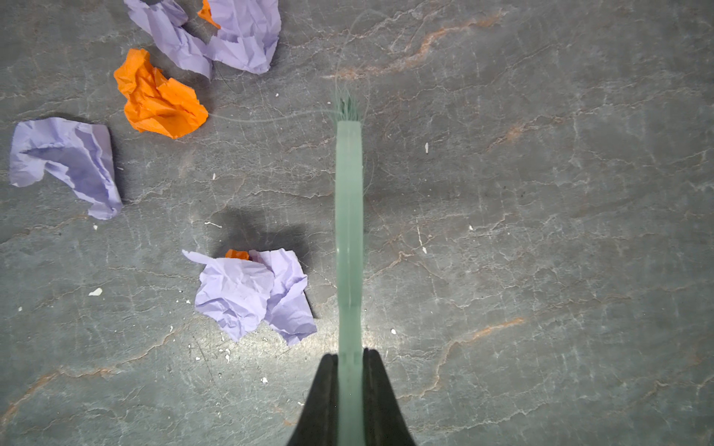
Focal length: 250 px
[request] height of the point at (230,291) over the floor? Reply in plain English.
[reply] It's 1.7 centimetres up.
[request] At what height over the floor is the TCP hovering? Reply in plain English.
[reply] The drop is 13.7 centimetres.
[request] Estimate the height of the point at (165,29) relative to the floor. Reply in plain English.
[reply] Its height is 1.7 centimetres.
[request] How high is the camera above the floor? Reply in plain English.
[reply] It's 23.0 centimetres up.
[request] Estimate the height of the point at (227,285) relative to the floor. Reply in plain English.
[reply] Its height is 1.8 centimetres.
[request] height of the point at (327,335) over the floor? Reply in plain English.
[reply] Its height is 0.0 centimetres.
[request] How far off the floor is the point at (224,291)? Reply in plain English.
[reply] Its height is 1.6 centimetres.
